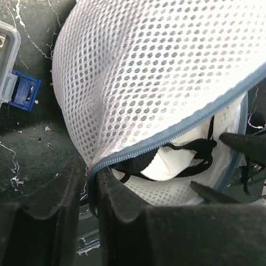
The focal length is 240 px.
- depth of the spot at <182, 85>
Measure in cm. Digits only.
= 11.5
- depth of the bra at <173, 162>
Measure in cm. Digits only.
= 19.8
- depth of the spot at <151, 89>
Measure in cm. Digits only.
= 11.6
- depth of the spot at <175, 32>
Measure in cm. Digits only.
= 11.9
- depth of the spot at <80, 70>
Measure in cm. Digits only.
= 14.1
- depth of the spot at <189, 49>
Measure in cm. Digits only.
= 11.7
